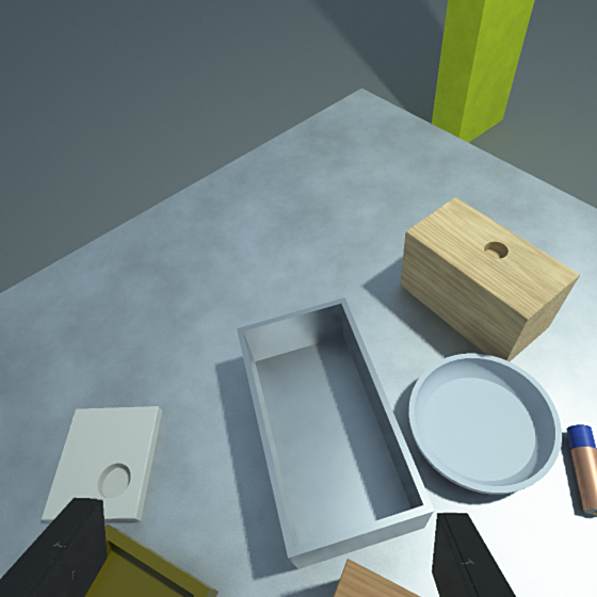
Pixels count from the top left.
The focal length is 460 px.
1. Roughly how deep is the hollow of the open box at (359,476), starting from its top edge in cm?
4.4
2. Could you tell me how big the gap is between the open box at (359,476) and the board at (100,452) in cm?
7.2
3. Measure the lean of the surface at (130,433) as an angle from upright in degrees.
90
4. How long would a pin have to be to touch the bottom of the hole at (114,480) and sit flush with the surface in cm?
0.8
